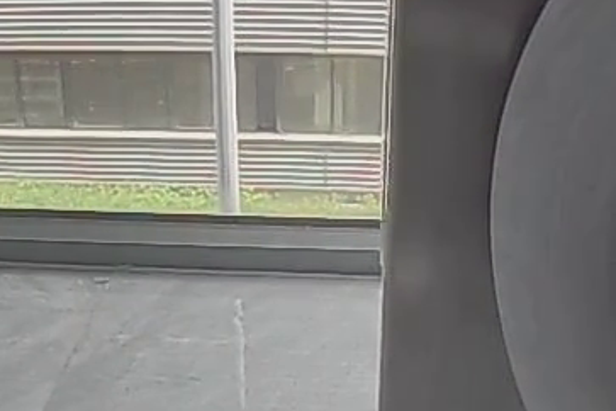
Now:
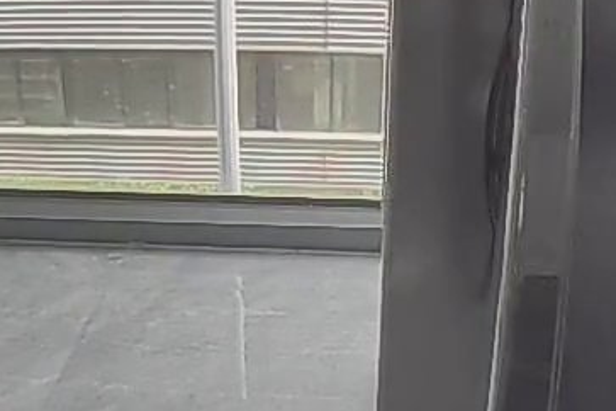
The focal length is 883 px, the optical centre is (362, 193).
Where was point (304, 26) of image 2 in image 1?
[304, 27]
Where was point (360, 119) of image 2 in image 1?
[362, 122]
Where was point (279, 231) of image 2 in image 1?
[273, 254]
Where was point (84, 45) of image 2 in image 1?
[72, 58]
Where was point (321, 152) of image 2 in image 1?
[323, 153]
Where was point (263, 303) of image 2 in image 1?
[259, 330]
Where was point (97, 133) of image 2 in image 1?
[86, 150]
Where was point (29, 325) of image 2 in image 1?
[13, 354]
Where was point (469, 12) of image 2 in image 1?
[482, 38]
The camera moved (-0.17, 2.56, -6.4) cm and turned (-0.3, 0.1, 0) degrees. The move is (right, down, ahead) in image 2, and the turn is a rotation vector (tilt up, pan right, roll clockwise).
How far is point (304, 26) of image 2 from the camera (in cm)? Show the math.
In image 1: (304, 27)
Lens distortion: small
Without the rotation = (304, 27) rotated by (0.3, -0.1, 0) degrees = (302, 22)
Disparity in y = 22 − 26 = -4 px, too small to triangulate
Estimated depth ≈ 133.8 cm
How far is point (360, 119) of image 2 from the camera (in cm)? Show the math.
In image 1: (362, 122)
Lens distortion: small
Without the rotation = (362, 122) rotated by (0.3, -0.1, 0) degrees = (360, 117)
Disparity in y = 117 − 119 = -2 px, too small to triangulate
Estimated depth ≈ 139.8 cm
